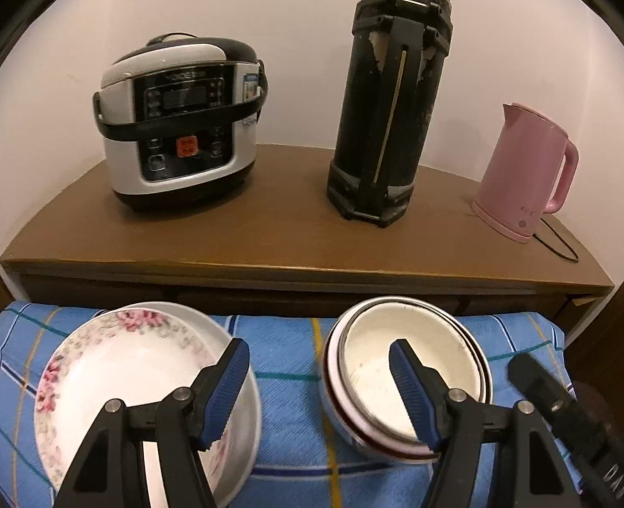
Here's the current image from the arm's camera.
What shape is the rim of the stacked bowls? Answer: Round
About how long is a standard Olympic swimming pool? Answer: A standard Olympic swimming pool is 50 metres long.
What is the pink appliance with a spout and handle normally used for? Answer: Boiling water
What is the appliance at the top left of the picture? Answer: A multicooker or rice cooker
Measure how far the wooden sideboard at <298, 239> and the blue checked cloth at <286, 355> are from each other. Give it in cm. Answer: Somewhere around 11.3 centimeters.
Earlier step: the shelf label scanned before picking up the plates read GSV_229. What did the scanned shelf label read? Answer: GSV_229
